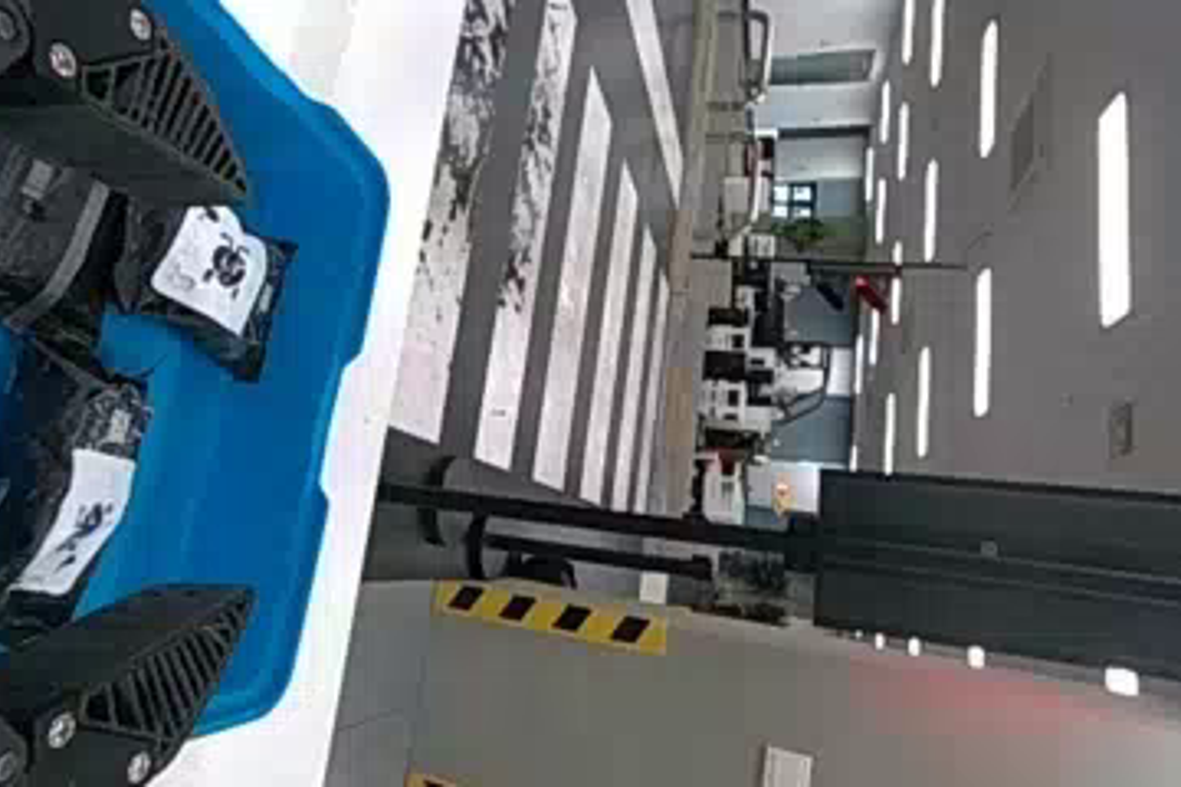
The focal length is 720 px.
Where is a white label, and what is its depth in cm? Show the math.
Position in the image: (103, 473)
Edges: (49, 593), (109, 458)
Apparent span = sqrt((109 - 49)**2 + (593 - 458)**2) = 148 px
Physical span ~ 6.1 cm
Distance from the camera = focal length * physical span / apparent span = 720 * 6.1 / 148 = 29.7 cm
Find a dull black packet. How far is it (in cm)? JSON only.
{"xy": [54, 483], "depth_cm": 27.6}
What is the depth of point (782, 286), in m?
9.73
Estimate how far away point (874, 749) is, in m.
1.95
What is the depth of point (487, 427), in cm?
283.7
